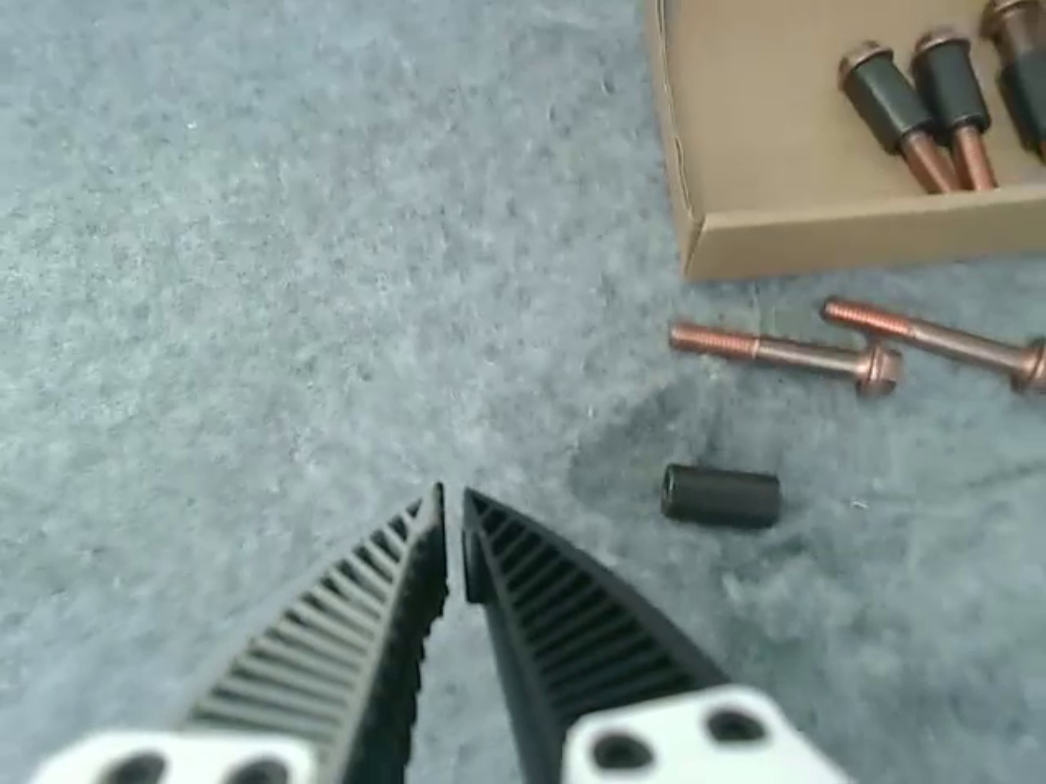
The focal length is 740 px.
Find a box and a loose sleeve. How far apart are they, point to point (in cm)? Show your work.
Box: pixel (819, 244), depth ≈ 22.6 cm
Loose sleeve: pixel (721, 497), depth ≈ 21.5 cm
Offset across the image ≈ 8.3 cm
Depth offset = 22.6 − 21.5 = 1.1 cm
Straight-line distance = √(offset across the image² + depth offset²) = √(8.3² + 1.1²) = 8.4 cm
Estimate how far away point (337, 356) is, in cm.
24.4
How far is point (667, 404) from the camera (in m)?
0.232
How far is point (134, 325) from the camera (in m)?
0.250
